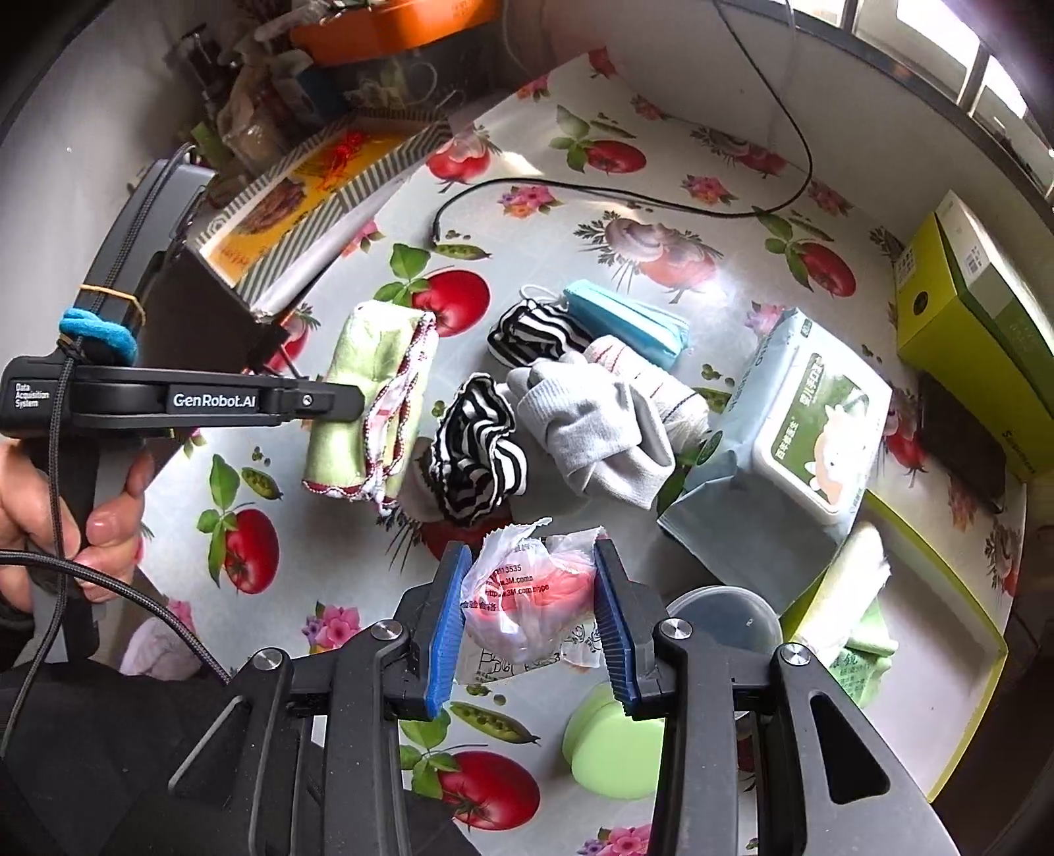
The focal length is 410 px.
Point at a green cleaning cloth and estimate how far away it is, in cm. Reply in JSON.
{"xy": [386, 346], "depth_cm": 20.7}
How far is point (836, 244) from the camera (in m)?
0.29
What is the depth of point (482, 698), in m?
0.21
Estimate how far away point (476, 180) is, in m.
0.34
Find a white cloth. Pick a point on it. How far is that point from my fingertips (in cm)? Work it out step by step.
Where the fingertips would meet: pixel (529, 559), depth ≈ 12.9 cm
White cloth: pixel (601, 432), depth ≈ 17.9 cm
Ahead = object depth − fingertip depth = 17.9 − 12.9 = 5.0 cm
Right of the fingertips ≈ 3.3 cm
Down from the fingertips ≈ -4.3 cm
Total distance = √(ahead² + right² + down²) = √(5.0² + 3.3² + (-4.3)²) = 7.4 cm
